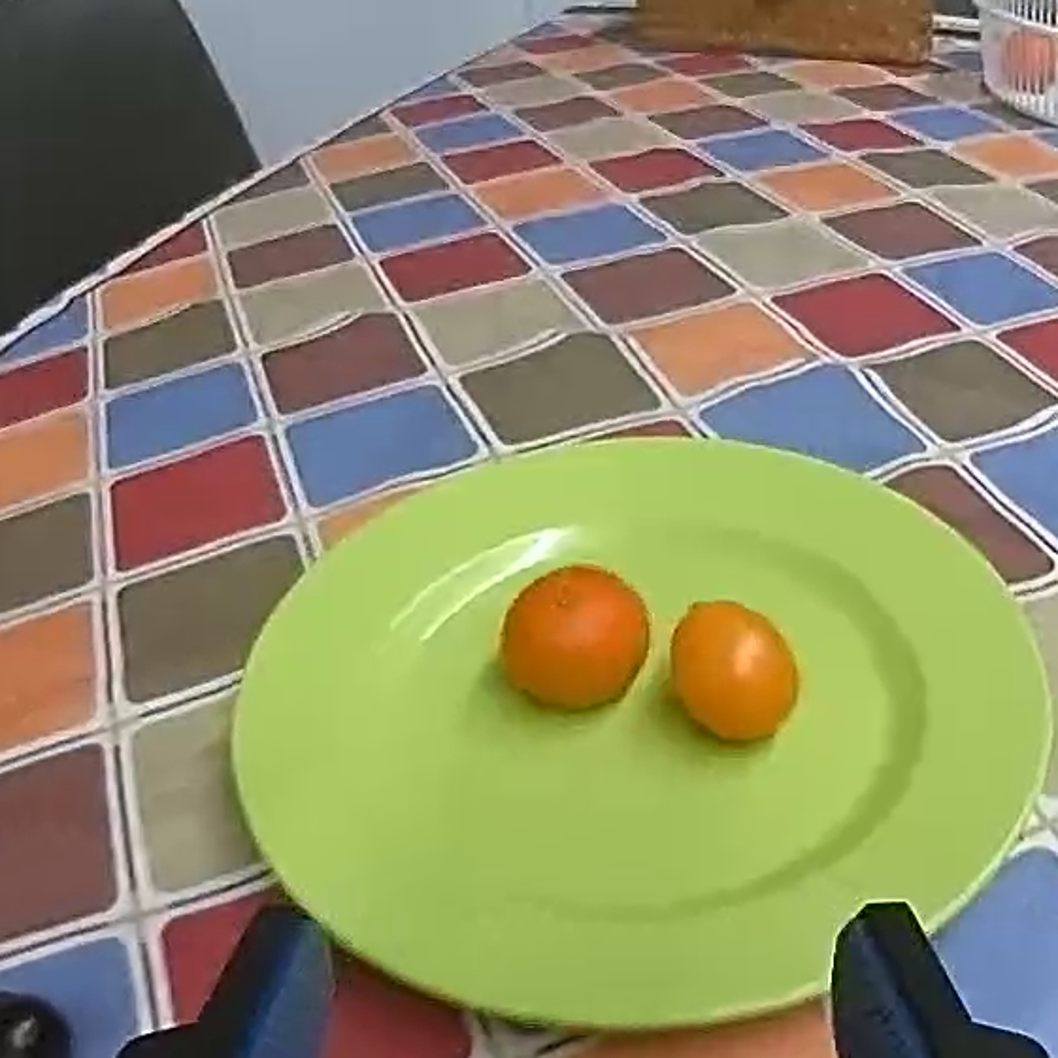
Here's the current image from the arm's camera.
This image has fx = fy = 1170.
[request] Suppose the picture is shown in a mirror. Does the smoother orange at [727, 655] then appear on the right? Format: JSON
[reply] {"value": "no"}
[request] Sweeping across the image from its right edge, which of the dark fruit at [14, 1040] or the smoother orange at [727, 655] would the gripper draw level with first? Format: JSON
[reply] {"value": "the smoother orange"}
